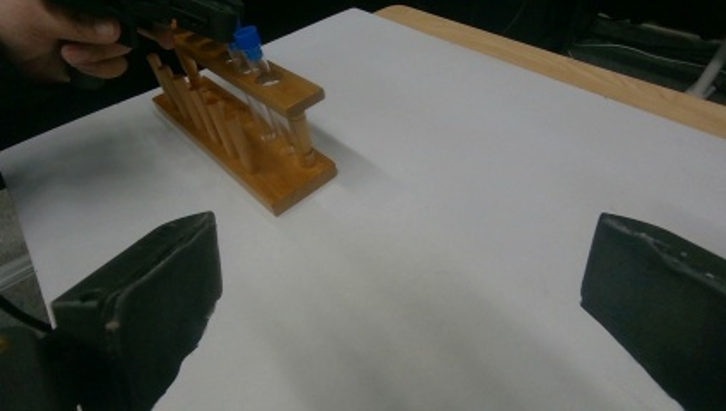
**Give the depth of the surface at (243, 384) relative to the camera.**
21.6 cm

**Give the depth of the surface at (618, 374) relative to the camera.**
20.5 cm

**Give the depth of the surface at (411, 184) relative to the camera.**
31.7 cm

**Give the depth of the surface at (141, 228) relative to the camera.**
30.4 cm

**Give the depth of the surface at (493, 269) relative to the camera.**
25.6 cm

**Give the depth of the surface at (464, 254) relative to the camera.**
26.6 cm

